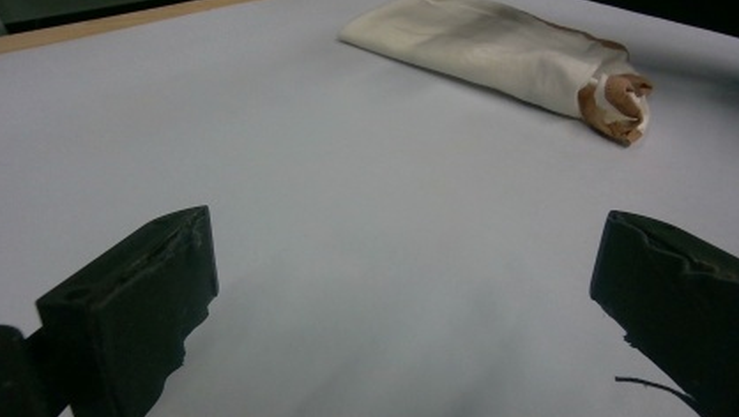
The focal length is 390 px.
Measured point to point, the bag at <487, 50> and point <304, 341> are 0.250m apart.
A straight line from point <557, 129> to point <117, 182> would be 0.262m long.
The distance from the camera to point <437, 140> comes out to 0.234m.
Seen from the camera, the bag at <487, 50> lies at a depth of 0.288m.
From the viewpoint of this photo, point <304, 341> is 0.138m away.
